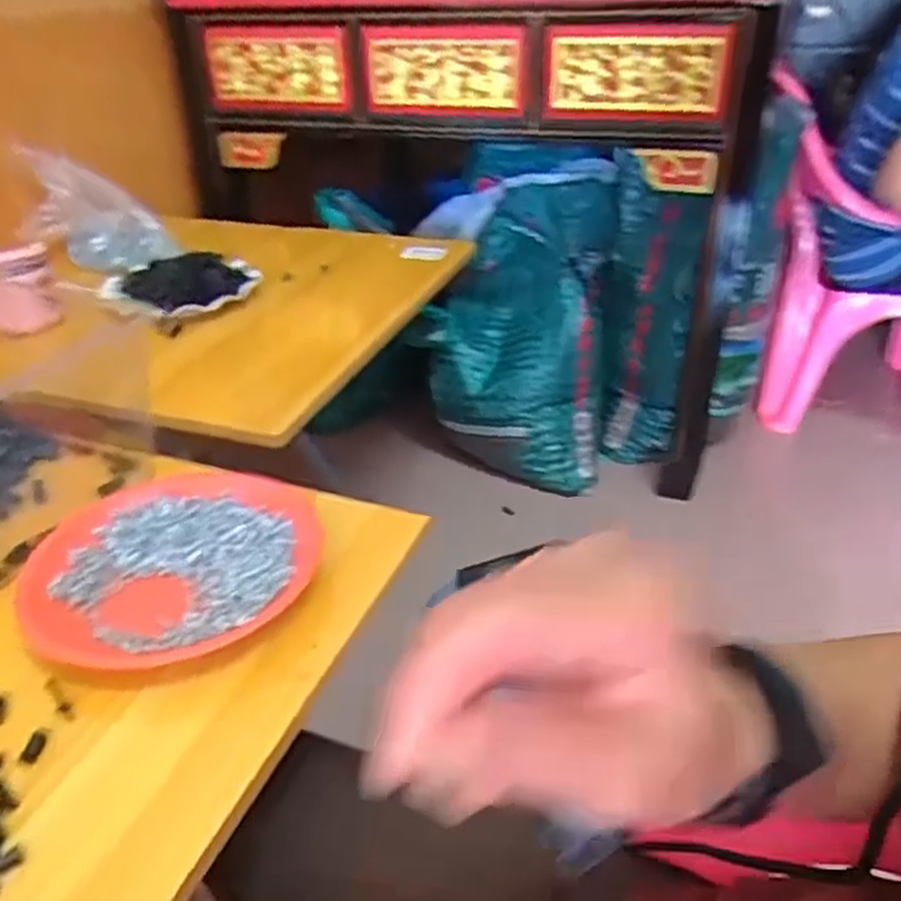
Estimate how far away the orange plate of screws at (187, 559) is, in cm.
53.8
